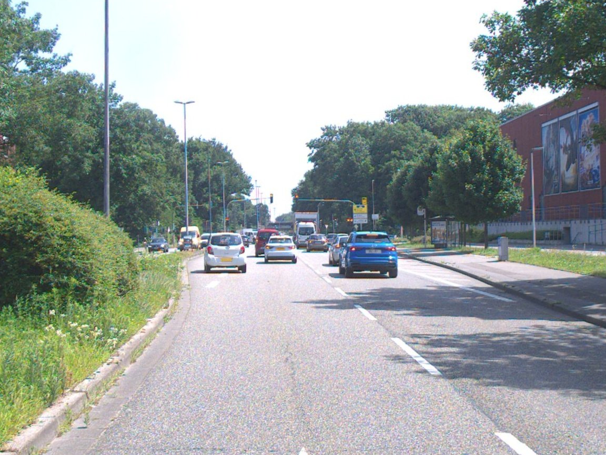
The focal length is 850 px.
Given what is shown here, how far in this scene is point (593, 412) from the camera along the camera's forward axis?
24.3ft

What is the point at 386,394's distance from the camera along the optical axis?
7980mm

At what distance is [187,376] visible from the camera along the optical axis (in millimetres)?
8848

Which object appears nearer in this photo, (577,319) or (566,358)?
(566,358)

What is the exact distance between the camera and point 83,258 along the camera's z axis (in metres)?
11.1

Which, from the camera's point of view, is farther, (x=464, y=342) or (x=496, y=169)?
(x=496, y=169)

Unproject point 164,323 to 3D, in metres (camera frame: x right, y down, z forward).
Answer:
(-2.24, 1.48, 13.71)

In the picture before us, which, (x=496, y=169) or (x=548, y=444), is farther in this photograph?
(x=496, y=169)

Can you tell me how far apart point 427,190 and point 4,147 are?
113 feet

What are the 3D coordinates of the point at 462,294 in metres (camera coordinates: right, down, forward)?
(4.05, 1.62, 21.66)

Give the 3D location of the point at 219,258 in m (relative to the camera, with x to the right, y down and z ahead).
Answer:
(-3.20, 1.12, 32.59)

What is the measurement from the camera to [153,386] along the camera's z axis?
8414mm

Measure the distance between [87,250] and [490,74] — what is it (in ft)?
49.8

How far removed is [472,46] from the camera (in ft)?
73.8

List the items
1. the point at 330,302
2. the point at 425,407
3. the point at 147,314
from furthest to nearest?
the point at 330,302
the point at 147,314
the point at 425,407

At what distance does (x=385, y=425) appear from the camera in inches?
268

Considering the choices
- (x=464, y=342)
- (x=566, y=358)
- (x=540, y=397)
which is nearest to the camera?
(x=540, y=397)

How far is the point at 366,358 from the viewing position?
34.0ft

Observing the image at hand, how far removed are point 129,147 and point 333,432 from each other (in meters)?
75.2

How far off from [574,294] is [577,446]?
14.3 meters

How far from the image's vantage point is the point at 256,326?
546 inches

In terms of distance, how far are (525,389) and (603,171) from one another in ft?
199

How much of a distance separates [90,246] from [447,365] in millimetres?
4966
